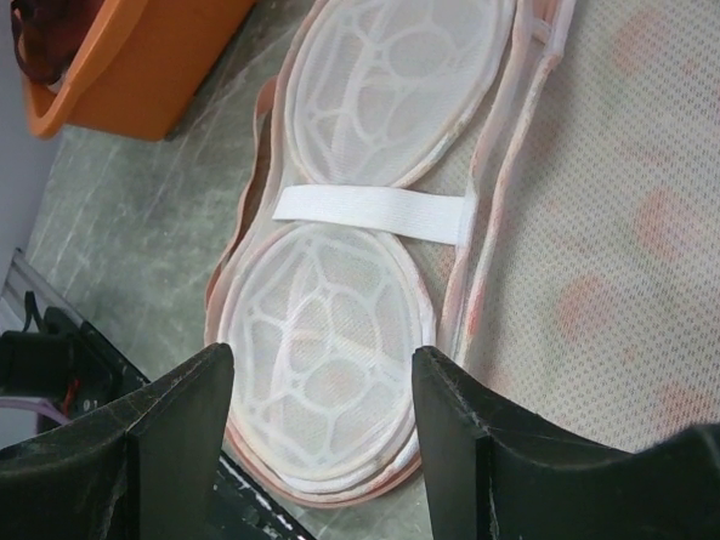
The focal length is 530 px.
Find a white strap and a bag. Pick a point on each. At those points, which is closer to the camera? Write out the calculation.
White strap: at (430, 217), depth ≈ 25.2 cm
Bag: at (41, 33), depth ≈ 47.0 cm
Compare the depths: 25.2 < 47.0
Closer to the camera: white strap
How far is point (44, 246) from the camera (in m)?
0.666
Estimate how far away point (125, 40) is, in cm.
38.1
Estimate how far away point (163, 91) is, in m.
0.440
